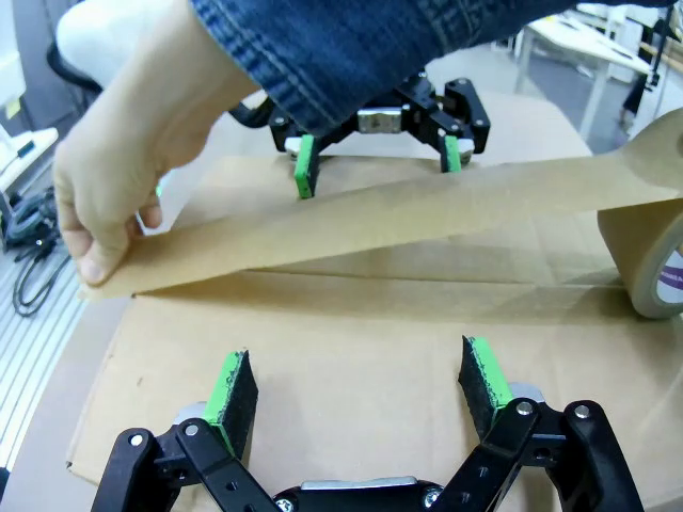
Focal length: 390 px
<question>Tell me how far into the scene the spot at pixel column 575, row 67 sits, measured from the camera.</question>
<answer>~365.5 centimetres</answer>
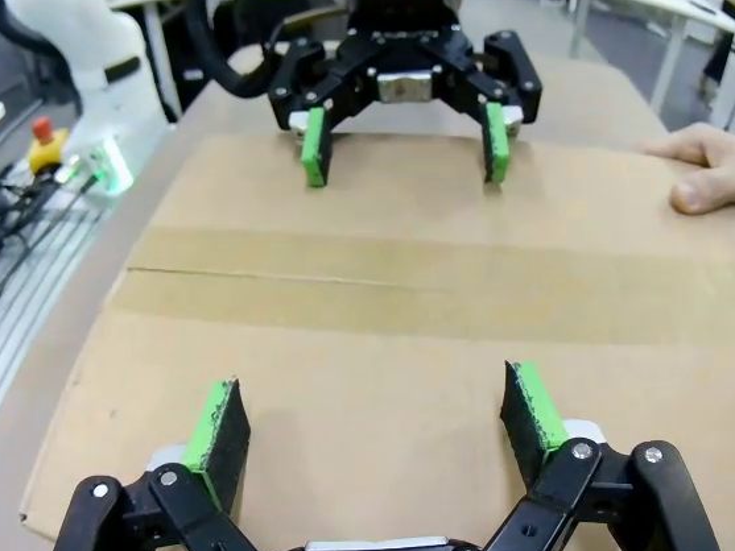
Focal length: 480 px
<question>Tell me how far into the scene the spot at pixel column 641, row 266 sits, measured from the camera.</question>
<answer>~18.8 centimetres</answer>
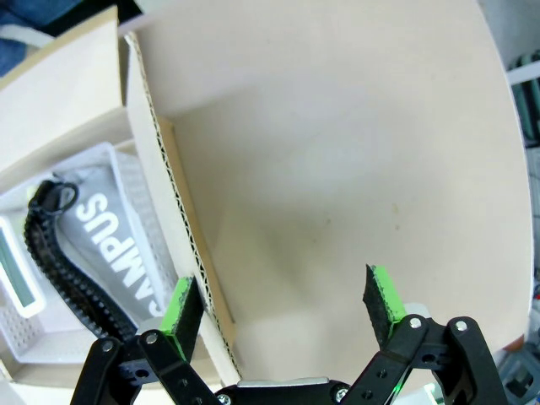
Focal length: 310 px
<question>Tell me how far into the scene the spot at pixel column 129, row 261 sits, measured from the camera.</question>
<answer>~25.8 centimetres</answer>
